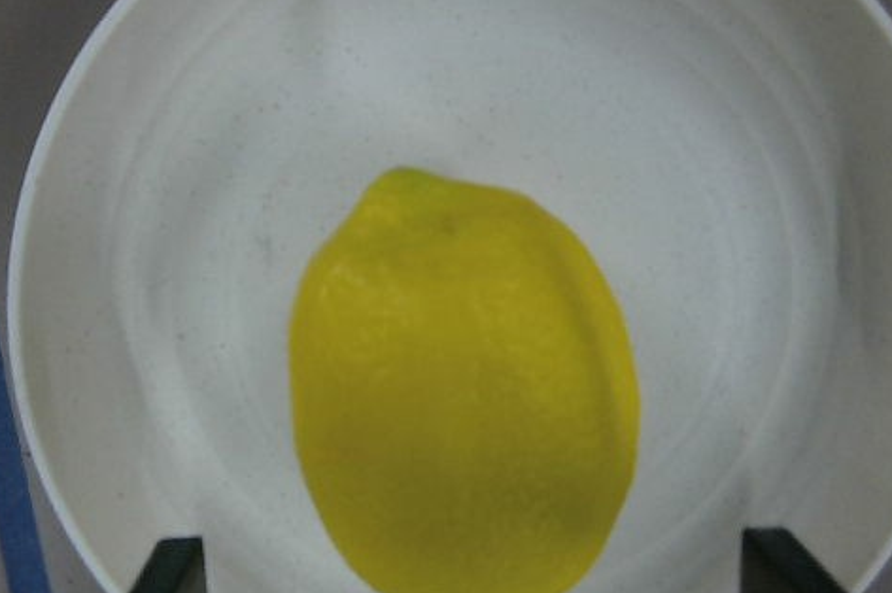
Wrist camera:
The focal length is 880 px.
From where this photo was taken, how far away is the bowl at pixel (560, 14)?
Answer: Approximately 19.3cm.
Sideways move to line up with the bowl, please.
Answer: 2.3cm right.
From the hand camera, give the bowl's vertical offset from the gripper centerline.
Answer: 10.2cm up.
